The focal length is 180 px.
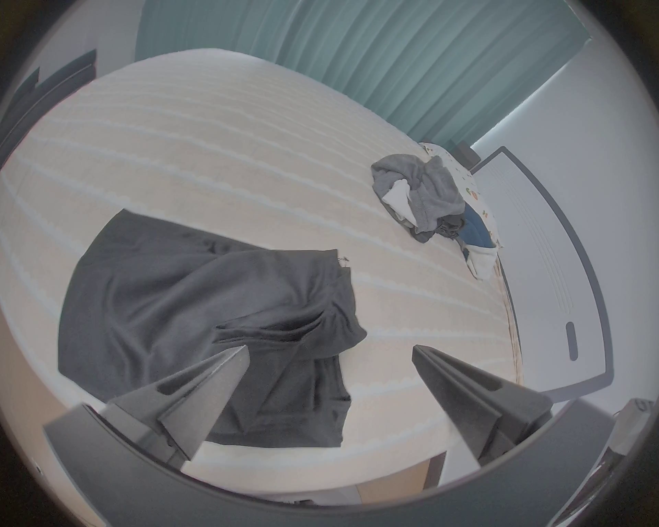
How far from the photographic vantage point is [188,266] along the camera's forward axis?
0.144 metres

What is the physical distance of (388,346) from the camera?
0.757 ft

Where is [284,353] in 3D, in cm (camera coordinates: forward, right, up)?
(15.6, -4.2, -8.5)

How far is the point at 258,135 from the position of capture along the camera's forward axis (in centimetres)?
28.8

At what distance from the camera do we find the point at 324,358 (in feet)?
0.590

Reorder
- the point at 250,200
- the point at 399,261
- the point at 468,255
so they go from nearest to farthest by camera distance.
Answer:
the point at 250,200
the point at 399,261
the point at 468,255

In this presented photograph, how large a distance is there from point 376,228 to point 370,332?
0.618ft

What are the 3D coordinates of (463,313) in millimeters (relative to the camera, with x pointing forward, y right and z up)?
(365, 331, -122)

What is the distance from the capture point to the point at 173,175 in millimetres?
180

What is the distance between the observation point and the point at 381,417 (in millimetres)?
180

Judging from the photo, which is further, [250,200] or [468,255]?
[468,255]

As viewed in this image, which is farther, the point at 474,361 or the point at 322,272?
the point at 474,361

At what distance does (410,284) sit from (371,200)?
188 millimetres

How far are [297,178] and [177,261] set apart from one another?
0.726 feet

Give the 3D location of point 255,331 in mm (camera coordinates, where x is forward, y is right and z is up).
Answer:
(149, -66, -61)

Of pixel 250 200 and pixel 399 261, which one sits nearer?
pixel 250 200

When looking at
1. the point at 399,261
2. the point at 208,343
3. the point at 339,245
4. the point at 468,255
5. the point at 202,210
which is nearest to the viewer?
the point at 208,343

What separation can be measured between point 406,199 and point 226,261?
0.351 meters

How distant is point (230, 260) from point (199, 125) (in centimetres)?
29.7

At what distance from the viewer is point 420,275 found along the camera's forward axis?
0.334 meters

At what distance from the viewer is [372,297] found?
0.830 ft

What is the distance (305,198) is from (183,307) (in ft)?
0.724

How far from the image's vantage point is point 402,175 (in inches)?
15.00
